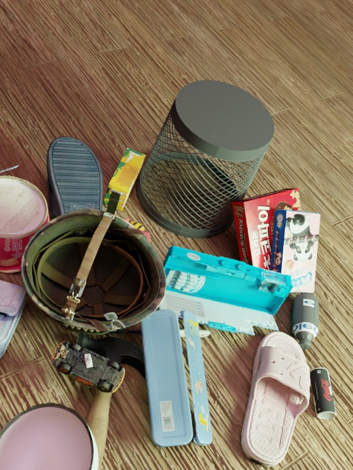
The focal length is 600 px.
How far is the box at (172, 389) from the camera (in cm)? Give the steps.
Opposite edges: (168, 309), (183, 445)
Physical span: about 21.2 cm
Apparent span = sqrt((183 - 168)^2 + (445 - 309)^2) = 137 px
Distance from the camera = focal length * physical span / apparent span = 600 * 21.2 / 137 = 92.8 cm
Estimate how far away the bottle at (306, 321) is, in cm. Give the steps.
Opposite edges: (305, 292), (304, 349)
Physical span: about 10.4 cm
Apparent span = sqrt((305 - 304)^2 + (349 - 292)^2) = 57 px
Distance from the camera = focal length * physical span / apparent span = 600 * 10.4 / 57 = 109.5 cm
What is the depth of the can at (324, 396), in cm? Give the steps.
Opposite edges: (318, 367), (326, 419)
Physical span: about 9.0 cm
Apparent span = sqrt((326 - 318)^2 + (419 - 367)^2) = 53 px
Distance from the camera = focal length * physical span / apparent span = 600 * 9.0 / 53 = 101.9 cm
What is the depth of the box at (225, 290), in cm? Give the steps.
Opposite edges: (164, 260), (288, 296)
Physical span: about 22.5 cm
Apparent span = sqrt((288 - 164)^2 + (296 - 260)^2) = 129 px
Distance from the camera = focal length * physical span / apparent span = 600 * 22.5 / 129 = 104.7 cm
